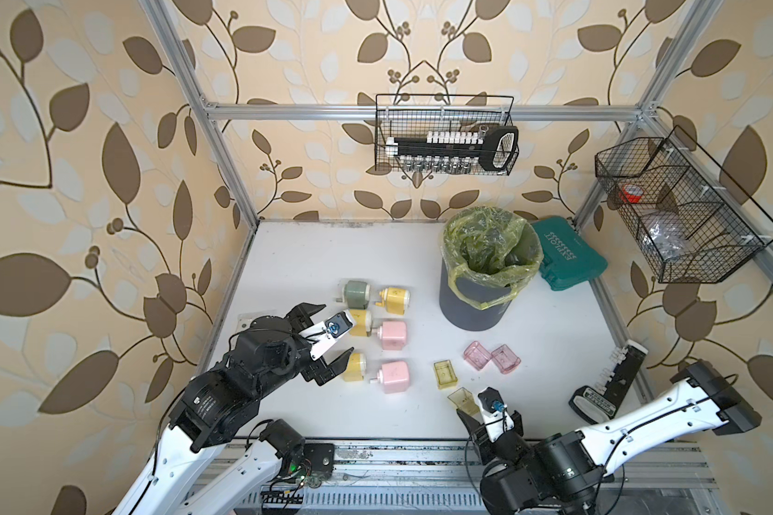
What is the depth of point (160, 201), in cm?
79.1
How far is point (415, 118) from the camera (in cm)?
93.2
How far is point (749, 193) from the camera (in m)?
0.646
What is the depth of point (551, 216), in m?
1.231
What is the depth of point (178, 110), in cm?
86.4
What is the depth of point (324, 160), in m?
1.068
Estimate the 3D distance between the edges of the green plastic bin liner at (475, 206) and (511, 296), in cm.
23.9
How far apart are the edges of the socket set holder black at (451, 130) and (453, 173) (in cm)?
11.3
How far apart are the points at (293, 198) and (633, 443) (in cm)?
108.9
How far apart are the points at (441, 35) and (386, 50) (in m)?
0.136
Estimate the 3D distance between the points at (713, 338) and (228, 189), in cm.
135.6
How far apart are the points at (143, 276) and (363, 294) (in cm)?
50.7
